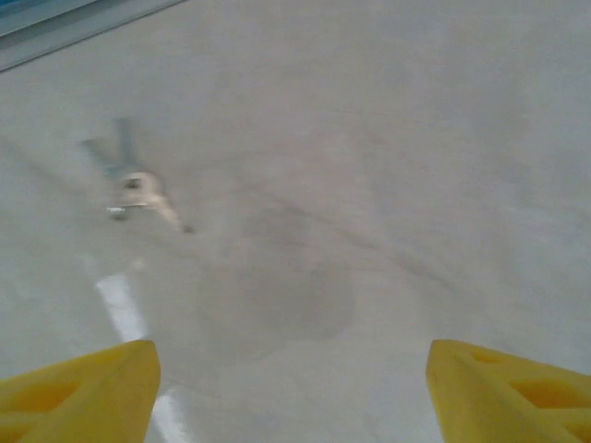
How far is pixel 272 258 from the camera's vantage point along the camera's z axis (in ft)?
0.596

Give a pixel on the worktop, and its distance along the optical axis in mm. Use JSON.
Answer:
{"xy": [415, 137], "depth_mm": 186}

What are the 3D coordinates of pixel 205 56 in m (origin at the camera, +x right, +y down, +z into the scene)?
(-0.043, -0.084, 0.182)

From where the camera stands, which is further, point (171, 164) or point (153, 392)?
point (171, 164)

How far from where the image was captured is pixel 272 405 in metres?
0.180

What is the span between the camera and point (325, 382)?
181mm

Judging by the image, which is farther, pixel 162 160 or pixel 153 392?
pixel 162 160

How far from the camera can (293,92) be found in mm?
184

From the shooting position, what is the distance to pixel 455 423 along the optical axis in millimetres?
79

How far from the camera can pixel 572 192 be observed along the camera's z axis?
18.9 cm

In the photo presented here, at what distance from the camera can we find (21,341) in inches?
6.90

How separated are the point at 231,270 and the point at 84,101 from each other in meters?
0.112

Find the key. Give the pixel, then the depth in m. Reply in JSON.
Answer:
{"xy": [138, 192], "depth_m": 0.179}

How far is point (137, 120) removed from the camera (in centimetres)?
18.0

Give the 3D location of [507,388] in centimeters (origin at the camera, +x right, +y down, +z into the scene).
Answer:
(4.0, 3.0, 6.5)

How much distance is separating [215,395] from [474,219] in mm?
159

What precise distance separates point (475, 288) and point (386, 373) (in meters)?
0.063

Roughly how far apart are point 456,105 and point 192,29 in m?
0.141
